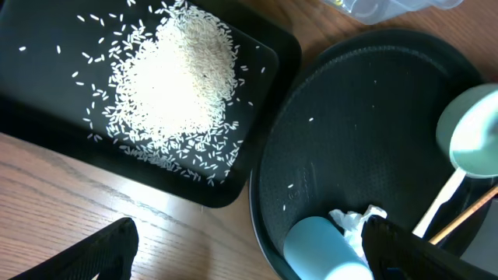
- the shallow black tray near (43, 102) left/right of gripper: Left
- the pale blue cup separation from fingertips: 7 inches
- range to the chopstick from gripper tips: 17 inches
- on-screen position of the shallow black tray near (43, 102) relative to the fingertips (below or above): Above
